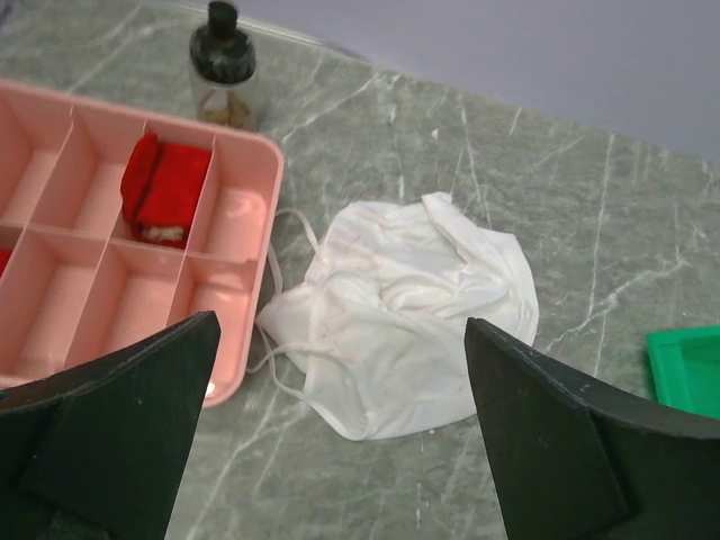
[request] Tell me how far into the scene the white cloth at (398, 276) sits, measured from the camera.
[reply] Approx. 0.435 m
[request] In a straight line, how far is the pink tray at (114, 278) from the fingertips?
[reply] Approx. 0.287 m
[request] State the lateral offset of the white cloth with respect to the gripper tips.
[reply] Right: 0.043 m
